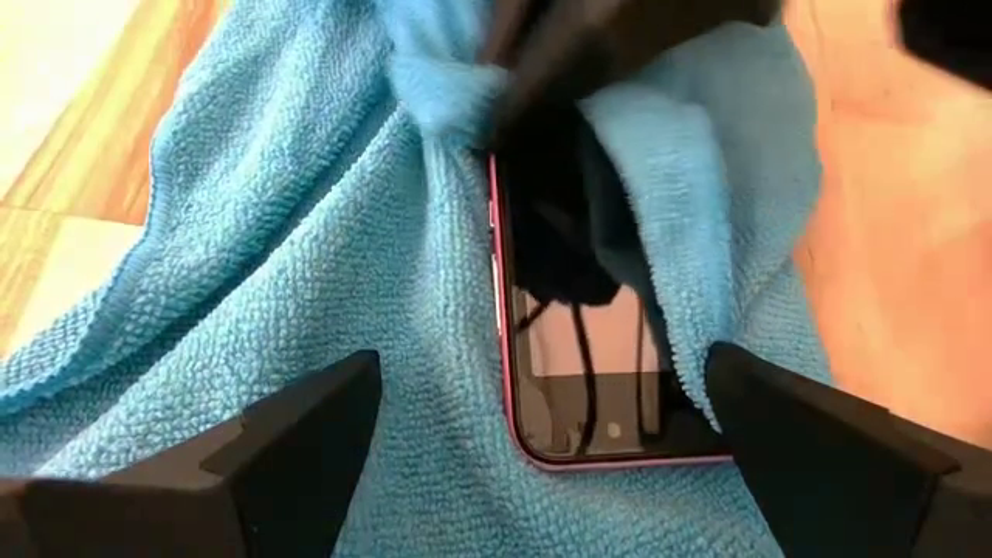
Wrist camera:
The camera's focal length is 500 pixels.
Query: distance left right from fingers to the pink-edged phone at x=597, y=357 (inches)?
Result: 0.5 right
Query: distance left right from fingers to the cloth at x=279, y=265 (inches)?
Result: 2.4 left
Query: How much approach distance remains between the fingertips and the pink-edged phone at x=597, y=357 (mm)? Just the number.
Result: 6
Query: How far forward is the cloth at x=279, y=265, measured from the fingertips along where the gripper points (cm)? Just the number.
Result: 1.4
